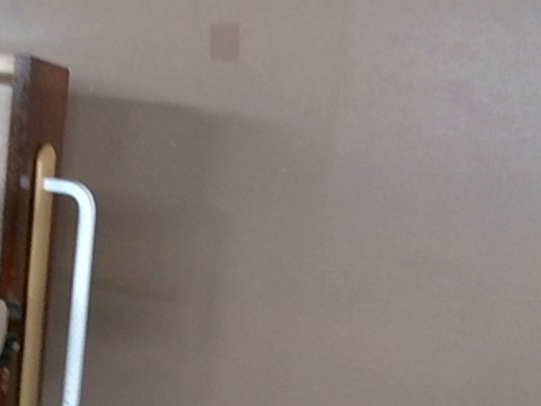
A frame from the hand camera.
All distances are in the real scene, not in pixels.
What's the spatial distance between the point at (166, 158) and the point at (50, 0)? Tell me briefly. Straight line: 6.3 inches.
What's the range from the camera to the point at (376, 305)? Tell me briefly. Close to 21.9 inches.
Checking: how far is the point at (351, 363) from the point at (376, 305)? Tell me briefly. About 2.2 inches, straight-line.
